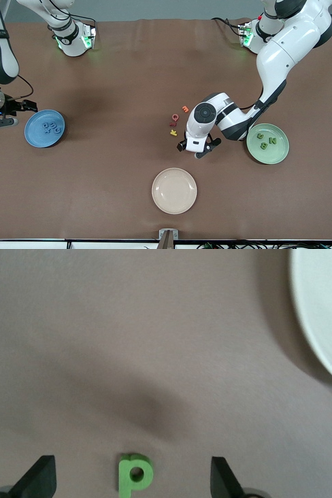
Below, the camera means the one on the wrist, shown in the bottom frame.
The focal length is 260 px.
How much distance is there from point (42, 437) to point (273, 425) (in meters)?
0.17

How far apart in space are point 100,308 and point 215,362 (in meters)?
0.09

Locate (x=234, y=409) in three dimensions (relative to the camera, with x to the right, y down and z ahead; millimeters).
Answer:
(48, 25, 190)

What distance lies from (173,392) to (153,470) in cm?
6.0

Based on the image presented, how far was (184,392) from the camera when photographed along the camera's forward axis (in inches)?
7.27

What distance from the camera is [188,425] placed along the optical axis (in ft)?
0.62

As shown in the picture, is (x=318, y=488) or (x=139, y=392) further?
(x=318, y=488)

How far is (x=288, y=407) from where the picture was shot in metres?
0.19

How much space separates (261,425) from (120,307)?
129mm

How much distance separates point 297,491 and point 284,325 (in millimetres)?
127

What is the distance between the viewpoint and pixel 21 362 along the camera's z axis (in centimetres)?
17.0

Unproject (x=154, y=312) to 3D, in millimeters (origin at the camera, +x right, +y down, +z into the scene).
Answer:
(-8, -40, 173)

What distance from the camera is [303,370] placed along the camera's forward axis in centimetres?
19.0

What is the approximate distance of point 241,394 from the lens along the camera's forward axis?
18.9cm

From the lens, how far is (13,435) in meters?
0.18

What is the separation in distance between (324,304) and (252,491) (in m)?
0.14

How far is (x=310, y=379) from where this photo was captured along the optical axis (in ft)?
0.63

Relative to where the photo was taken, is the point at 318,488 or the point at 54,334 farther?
the point at 318,488

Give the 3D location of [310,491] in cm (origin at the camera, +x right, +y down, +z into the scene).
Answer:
(11.0, 9.0, 20.8)

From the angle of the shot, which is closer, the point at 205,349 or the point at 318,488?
the point at 205,349

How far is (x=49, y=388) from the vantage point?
0.17 metres
